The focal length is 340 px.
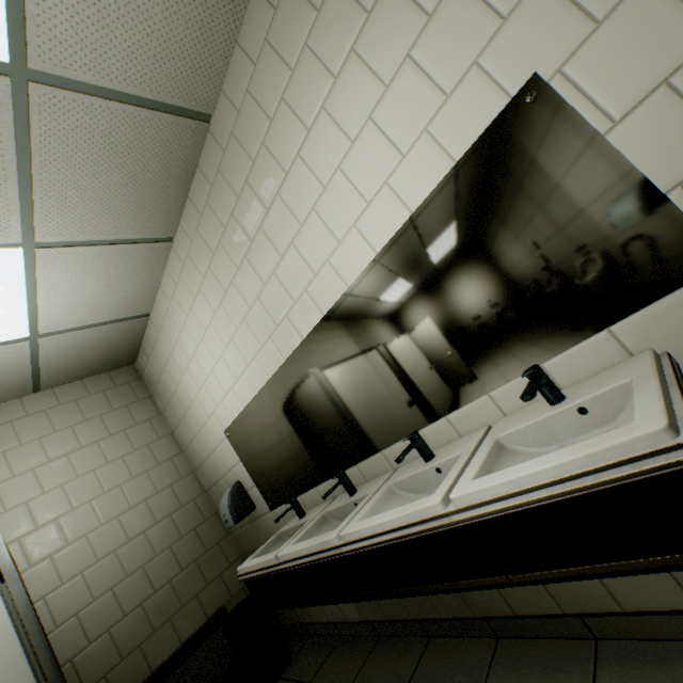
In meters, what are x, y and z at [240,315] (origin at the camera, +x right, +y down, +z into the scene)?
(-0.72, -0.19, 2.45)

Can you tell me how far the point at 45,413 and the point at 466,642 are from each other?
3.93 metres

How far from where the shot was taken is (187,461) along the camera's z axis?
375 cm

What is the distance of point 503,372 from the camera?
1420 mm

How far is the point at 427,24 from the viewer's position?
4.11 feet

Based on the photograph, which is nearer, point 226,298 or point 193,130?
point 193,130

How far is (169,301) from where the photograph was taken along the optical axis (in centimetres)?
307

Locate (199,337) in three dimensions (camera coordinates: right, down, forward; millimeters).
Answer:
(-1215, -32, 2912)

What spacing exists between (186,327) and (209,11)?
2.13 metres

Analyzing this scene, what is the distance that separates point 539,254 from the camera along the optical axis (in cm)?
123

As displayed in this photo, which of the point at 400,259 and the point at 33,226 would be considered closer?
the point at 400,259

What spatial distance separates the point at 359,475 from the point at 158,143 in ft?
7.65

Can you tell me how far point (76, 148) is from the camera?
1779 mm

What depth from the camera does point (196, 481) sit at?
3689mm

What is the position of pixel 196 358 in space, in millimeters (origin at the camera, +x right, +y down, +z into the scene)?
(-1284, 147, 3031)

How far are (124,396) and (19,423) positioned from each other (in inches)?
33.5

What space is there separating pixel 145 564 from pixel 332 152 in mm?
3692

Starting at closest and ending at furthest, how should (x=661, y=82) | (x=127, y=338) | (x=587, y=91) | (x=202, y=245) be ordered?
(x=661, y=82) < (x=587, y=91) < (x=202, y=245) < (x=127, y=338)

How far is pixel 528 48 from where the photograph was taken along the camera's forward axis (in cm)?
110

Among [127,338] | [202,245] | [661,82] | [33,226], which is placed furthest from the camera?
[127,338]

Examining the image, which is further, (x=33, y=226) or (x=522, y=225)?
(x=33, y=226)

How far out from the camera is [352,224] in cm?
168

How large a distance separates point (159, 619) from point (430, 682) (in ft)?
7.91
